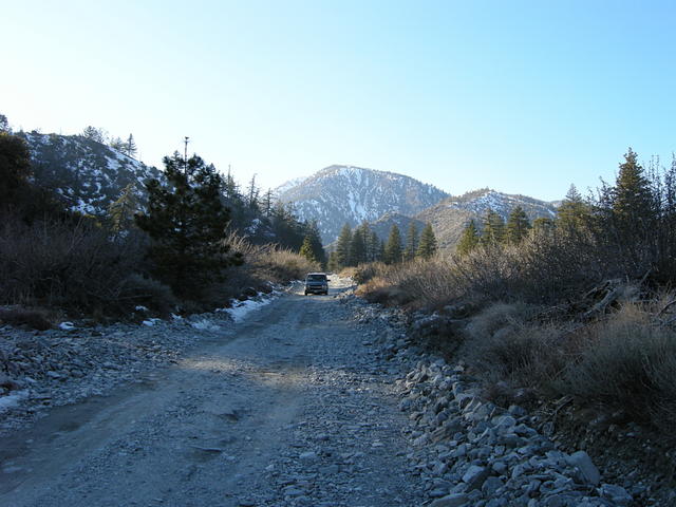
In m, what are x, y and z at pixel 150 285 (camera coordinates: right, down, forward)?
(-5.99, 1.03, 13.35)

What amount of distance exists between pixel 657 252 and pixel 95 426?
8.64 metres

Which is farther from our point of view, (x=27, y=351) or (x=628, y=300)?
(x=27, y=351)

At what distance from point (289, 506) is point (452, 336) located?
18.9ft

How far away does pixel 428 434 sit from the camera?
4969mm

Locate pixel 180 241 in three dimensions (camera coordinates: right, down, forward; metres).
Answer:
(-5.98, -0.46, 15.82)

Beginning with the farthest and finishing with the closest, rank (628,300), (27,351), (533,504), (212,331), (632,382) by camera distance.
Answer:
(212,331)
(27,351)
(628,300)
(632,382)
(533,504)

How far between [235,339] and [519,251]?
26.8 feet

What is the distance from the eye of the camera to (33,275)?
37.7 ft

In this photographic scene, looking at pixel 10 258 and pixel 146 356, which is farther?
pixel 10 258

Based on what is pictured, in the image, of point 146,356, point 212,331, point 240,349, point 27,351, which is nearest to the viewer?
point 27,351

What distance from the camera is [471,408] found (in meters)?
4.94

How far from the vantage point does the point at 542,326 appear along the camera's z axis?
5902 millimetres

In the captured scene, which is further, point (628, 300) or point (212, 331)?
point (212, 331)

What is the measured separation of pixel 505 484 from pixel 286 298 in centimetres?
2495

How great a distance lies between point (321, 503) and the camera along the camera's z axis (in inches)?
136

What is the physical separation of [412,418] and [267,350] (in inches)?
218

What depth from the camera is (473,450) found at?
158 inches

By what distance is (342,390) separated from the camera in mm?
7023

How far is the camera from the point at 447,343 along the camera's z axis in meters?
8.31

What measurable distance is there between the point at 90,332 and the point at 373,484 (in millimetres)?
8326

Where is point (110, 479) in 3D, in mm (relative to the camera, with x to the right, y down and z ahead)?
(-2007, 1988, 3682)

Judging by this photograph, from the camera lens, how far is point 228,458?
14.0 feet
